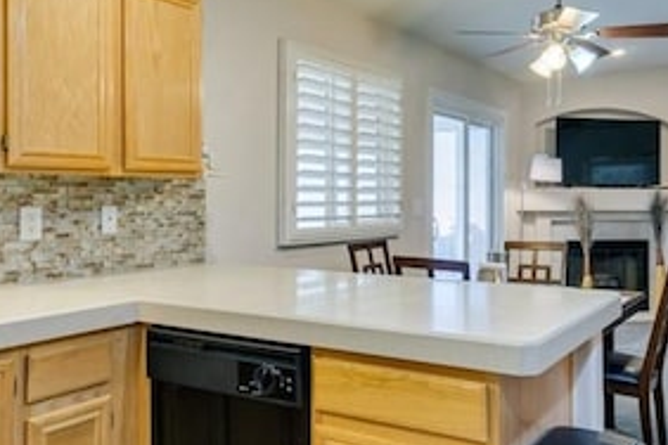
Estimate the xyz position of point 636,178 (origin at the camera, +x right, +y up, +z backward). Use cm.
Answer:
(325, 48, -694)

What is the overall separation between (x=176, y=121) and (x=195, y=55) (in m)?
0.29

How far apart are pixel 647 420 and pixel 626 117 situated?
5.04 metres

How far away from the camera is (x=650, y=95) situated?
22.9ft

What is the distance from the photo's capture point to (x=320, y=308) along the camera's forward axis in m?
1.90

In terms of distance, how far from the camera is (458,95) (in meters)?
5.73

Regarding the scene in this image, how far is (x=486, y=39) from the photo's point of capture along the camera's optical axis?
531cm

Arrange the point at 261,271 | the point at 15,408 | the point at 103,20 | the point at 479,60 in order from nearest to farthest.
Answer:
the point at 15,408 < the point at 103,20 < the point at 261,271 < the point at 479,60

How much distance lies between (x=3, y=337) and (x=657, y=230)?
6.50 metres

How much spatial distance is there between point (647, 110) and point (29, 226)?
6.44 m

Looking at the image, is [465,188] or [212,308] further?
[465,188]

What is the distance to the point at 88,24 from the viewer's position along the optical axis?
238cm

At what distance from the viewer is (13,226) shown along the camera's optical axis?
2529 millimetres

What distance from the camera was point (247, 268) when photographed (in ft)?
9.87

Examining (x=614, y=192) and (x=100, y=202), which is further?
(x=614, y=192)

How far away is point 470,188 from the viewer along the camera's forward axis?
6398mm

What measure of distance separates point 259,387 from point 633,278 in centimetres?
608

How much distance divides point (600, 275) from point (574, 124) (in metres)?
1.66

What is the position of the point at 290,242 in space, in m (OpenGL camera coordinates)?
(-0.22, -0.10, -3.76)

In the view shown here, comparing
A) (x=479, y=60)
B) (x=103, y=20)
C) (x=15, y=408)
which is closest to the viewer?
(x=15, y=408)

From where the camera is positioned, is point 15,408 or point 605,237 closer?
point 15,408

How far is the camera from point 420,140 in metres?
5.15

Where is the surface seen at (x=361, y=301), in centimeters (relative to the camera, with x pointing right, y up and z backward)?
(9, -23, -200)
